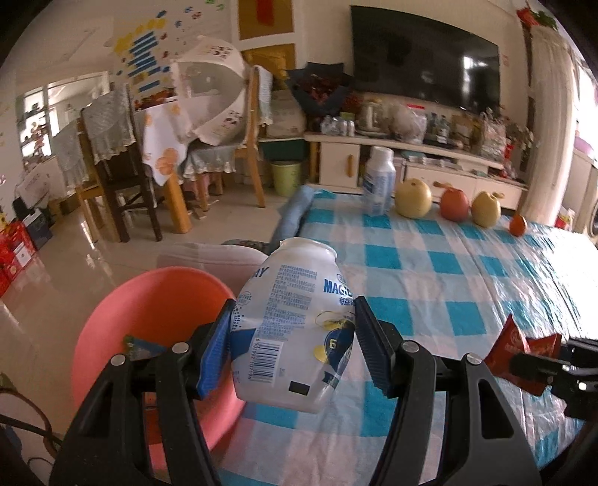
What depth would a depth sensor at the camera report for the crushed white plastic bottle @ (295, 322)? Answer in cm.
roughly 9.7 cm
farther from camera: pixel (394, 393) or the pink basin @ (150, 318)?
the pink basin @ (150, 318)
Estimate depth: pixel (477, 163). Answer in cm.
roughly 115.4 cm
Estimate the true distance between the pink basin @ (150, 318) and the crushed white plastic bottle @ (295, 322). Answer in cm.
roughly 25.6 cm
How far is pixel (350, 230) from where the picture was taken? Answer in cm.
roughly 39.9 cm
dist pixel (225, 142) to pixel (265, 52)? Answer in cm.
roughly 79.9 cm
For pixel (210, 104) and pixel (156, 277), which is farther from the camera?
pixel (210, 104)
